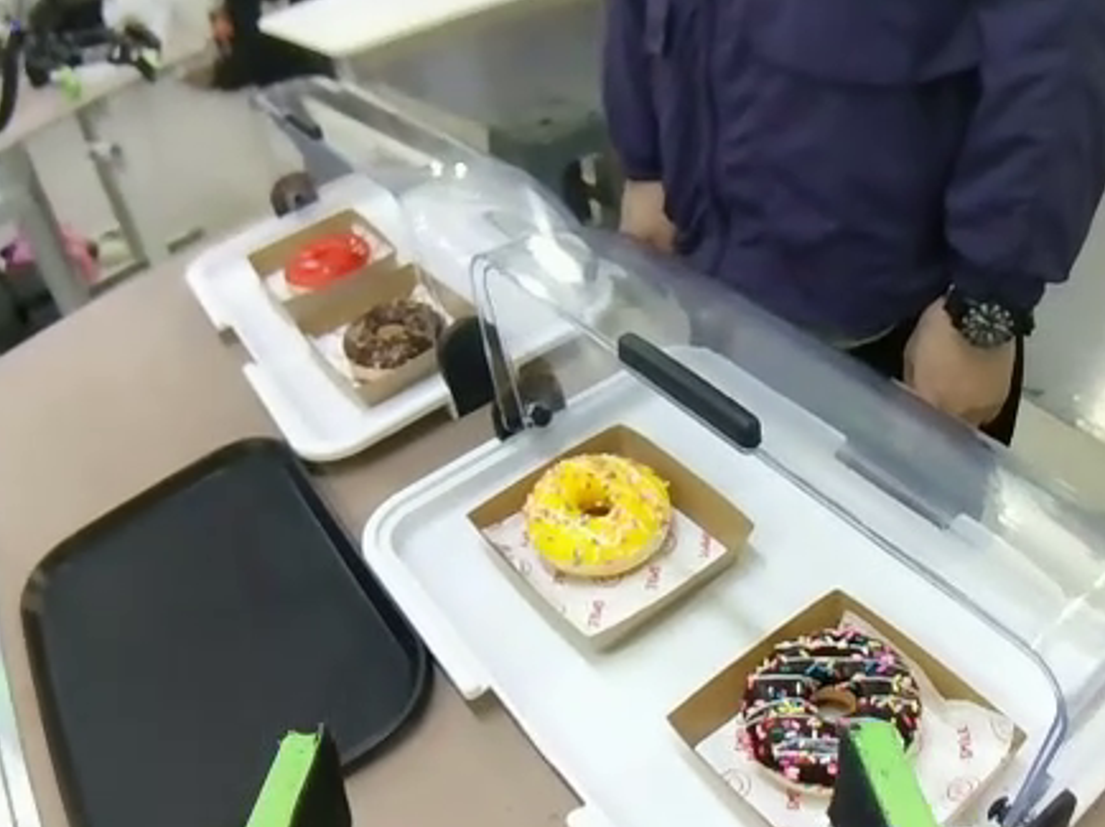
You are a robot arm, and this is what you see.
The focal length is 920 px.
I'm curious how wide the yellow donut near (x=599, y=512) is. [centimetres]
9.2 centimetres
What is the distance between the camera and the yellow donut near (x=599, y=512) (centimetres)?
60.1 centimetres
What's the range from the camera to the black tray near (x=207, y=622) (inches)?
23.5 inches
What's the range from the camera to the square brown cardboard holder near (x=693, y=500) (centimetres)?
59.8 centimetres
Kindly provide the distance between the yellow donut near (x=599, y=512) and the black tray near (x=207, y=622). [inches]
11.5 inches
